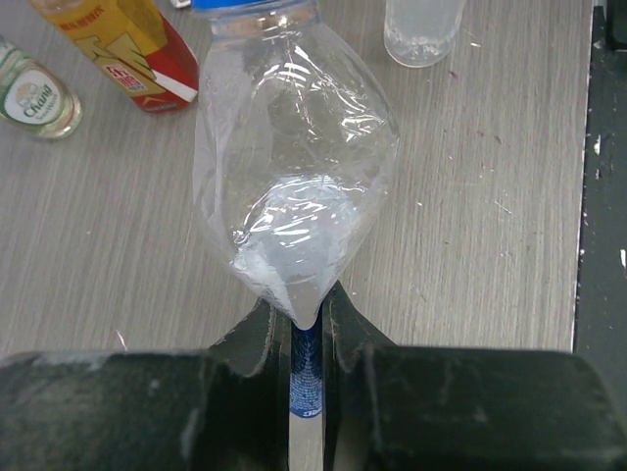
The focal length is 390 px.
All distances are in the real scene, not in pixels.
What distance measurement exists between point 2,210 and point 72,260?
4.02 inches

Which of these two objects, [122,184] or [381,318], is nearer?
[381,318]

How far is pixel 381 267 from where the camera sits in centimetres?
32.5

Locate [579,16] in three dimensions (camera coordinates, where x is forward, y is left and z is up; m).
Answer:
(0.338, -0.236, 0.197)

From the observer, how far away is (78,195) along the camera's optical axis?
38.1cm

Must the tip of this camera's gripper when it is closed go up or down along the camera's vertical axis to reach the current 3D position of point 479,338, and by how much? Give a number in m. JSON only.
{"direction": "down", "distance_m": 0.061}

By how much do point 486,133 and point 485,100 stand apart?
3.2 cm

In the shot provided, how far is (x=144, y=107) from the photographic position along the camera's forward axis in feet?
1.199

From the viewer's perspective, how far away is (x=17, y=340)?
1.190 ft

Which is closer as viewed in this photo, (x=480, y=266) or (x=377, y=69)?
(x=480, y=266)

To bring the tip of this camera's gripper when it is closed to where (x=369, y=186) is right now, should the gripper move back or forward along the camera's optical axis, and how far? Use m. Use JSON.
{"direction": "back", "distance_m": 0.045}

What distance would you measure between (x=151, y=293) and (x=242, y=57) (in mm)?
300

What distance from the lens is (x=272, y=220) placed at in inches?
3.82

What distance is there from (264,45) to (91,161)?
0.359 m

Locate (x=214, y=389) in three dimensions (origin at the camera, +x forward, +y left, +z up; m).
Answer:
(0.033, 0.009, -0.013)

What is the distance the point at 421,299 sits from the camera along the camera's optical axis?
0.315 meters

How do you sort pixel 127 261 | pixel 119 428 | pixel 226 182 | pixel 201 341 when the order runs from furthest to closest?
pixel 127 261 → pixel 201 341 → pixel 226 182 → pixel 119 428

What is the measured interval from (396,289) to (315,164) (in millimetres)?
239

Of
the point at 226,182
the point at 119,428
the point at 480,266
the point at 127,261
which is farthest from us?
the point at 127,261

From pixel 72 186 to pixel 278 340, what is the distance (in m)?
0.387

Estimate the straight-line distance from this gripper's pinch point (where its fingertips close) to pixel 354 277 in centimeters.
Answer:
18.2

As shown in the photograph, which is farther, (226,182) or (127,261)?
(127,261)

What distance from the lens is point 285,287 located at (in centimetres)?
10.0

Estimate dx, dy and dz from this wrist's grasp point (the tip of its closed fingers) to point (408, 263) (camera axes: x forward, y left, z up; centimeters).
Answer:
(17.3, -8.2, -0.3)

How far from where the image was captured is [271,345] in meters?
0.081

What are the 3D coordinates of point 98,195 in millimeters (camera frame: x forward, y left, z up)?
(378, 214, 41)

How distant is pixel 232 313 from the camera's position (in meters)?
0.337
